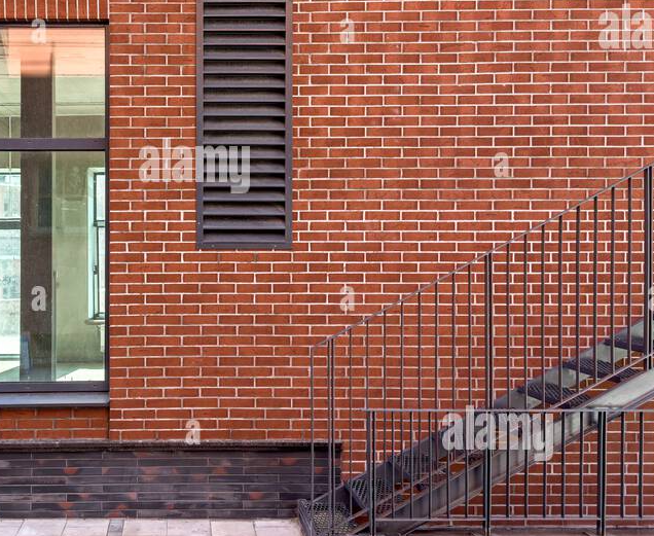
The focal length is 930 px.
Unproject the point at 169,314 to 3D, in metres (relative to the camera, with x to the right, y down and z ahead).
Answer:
(-1.08, 0.32, 6.29)

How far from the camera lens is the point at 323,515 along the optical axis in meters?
5.94

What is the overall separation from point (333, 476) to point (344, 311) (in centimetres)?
113

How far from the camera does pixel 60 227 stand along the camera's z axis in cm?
634

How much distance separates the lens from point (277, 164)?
6.44 metres

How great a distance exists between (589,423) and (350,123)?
7.95 ft

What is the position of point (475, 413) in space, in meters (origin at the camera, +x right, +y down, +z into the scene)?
(0.84, 0.83, 5.62)

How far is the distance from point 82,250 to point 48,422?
120cm

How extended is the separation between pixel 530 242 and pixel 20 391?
367cm

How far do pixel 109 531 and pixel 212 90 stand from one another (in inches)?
119

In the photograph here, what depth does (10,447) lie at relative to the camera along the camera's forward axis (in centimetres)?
615

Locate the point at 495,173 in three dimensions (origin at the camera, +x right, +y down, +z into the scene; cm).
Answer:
(114, -66, 656)

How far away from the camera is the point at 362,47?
6410 millimetres

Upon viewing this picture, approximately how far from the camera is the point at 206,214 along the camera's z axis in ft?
20.8

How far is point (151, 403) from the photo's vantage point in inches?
247

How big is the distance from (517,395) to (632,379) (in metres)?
0.88

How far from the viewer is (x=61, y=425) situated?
623cm

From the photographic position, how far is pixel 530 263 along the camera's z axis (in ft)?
21.8
